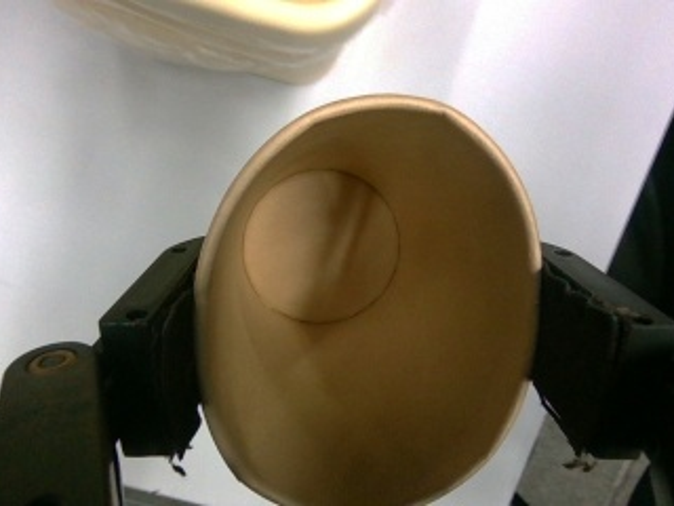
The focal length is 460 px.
Estimate the distance from the camera to the cup at (x=371, y=317).
A) 0.159 metres
B) 0.650 metres
C) 0.407 metres
D) 0.254 metres

A

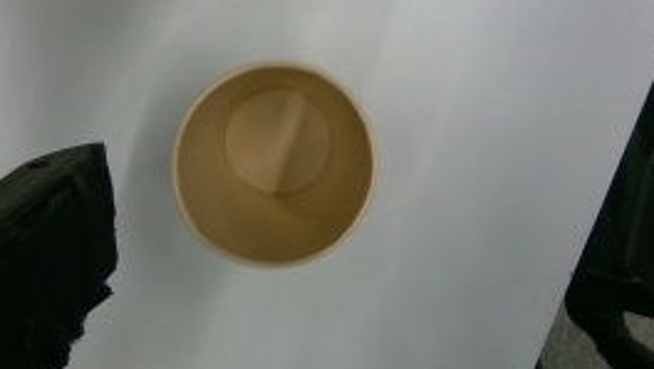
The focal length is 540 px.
Estimate the distance from the camera to the empty cup at (x=276, y=162).
A) 0.092 metres
B) 0.157 metres
C) 0.269 metres

C

